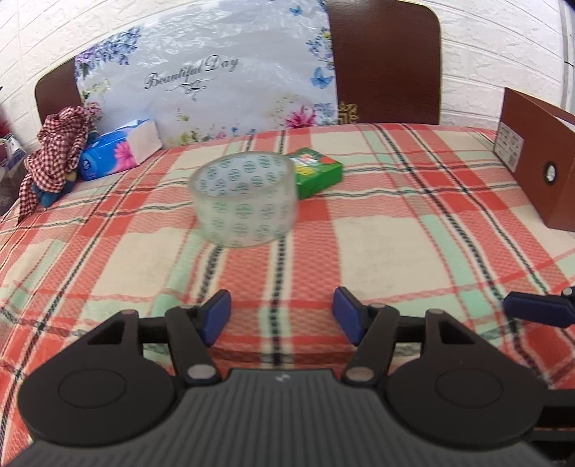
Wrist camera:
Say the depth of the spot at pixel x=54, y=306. Estimated at 16.3cm.
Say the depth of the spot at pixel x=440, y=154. Estimated at 30.0cm.
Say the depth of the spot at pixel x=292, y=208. Estimated at 20.8cm.
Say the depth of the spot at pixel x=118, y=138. Estimated at 34.5cm.
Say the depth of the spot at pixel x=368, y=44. Estimated at 34.2cm.
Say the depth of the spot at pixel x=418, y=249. Estimated at 18.1cm.
